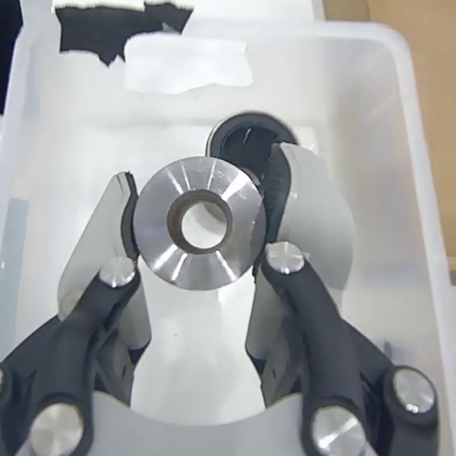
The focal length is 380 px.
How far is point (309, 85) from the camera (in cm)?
23.6
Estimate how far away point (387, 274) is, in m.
0.189
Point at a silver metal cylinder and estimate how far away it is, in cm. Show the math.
Location: (180, 258)
Endpoints: (133, 223), (265, 223)
Apparent span = 265 − 133 = 132 px
Real span ≈ 3.8 cm
Distance from the camera = focal length × real span ÷ apparent span = 380 × 3.8 ÷ 132 = 10.9 cm
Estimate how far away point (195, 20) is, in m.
0.187
